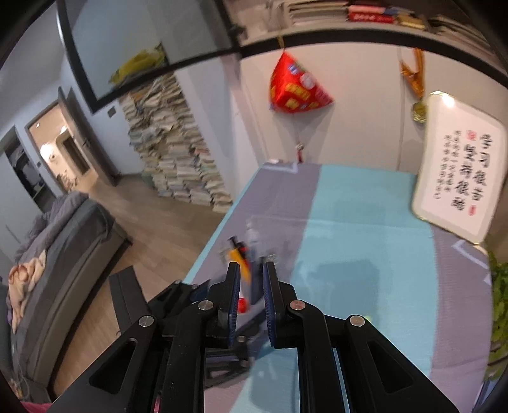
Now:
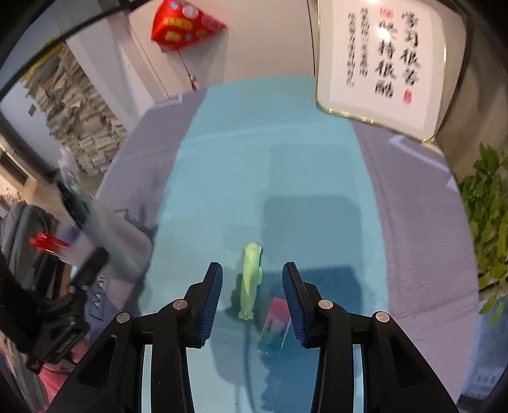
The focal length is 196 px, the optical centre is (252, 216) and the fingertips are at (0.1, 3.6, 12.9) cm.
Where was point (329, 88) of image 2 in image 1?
[422, 199]
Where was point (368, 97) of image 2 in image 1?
[446, 209]
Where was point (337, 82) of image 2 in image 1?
[428, 194]
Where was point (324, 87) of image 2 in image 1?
[419, 198]
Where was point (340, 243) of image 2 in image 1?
[411, 320]
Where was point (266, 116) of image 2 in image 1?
[374, 213]
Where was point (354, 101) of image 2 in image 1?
[436, 211]
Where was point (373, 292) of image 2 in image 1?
[423, 352]
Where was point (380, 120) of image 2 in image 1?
[451, 228]
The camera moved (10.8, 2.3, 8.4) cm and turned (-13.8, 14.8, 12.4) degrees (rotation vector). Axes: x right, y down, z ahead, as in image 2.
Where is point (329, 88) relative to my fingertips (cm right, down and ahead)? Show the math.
Match in image 1: (422, 199)
Lens distortion: too large to triangulate
Depth ≈ 21.9 cm
Right of the camera ≈ 10.9 cm
Down from the camera ≈ -18.2 cm
Offset = (right, down, depth) − fingertips = (10.9, -18.2, 21.9) − (0.1, 3.6, 12.9) = (10.8, -21.8, 9.0) cm
Is that point where the fingertips would close? no
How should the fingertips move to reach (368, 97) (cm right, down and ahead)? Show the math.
Match in image 1: (446, 209)
Lens distortion: too large to triangulate
Depth ≈ 19.8 cm
Right of the camera ≈ 16.0 cm
Down from the camera ≈ -16.5 cm
Offset = (right, down, depth) − fingertips = (16.0, -16.5, 19.8) − (0.1, 3.6, 12.9) = (15.9, -20.1, 6.9) cm
Is that point where the fingertips would close? no
